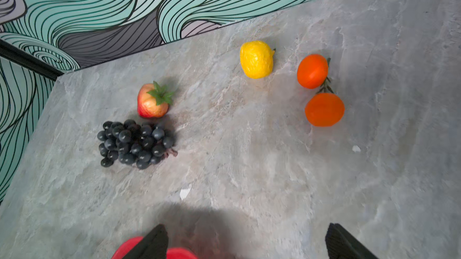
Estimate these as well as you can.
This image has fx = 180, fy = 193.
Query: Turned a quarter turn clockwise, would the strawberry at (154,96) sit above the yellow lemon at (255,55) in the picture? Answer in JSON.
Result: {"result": "yes"}
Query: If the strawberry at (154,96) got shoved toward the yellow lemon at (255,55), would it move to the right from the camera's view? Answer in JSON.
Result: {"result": "yes"}
